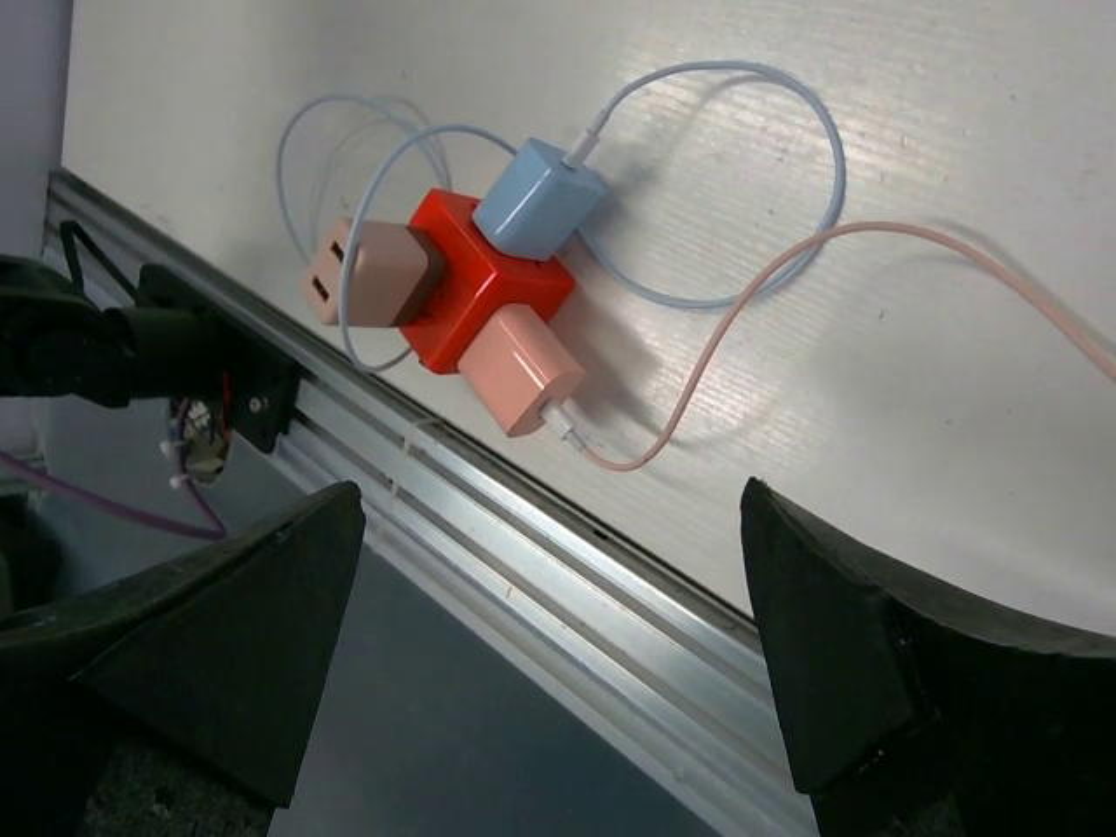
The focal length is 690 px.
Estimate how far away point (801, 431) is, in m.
0.275
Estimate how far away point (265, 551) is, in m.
0.105
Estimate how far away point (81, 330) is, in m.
0.390
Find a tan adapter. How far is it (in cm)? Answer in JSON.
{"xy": [370, 276], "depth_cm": 26.6}
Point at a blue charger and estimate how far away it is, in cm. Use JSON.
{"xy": [541, 192], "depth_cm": 27.6}
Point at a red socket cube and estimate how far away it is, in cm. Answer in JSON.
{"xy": [475, 279], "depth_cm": 28.4}
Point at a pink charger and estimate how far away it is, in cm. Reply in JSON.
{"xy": [520, 370], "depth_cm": 28.7}
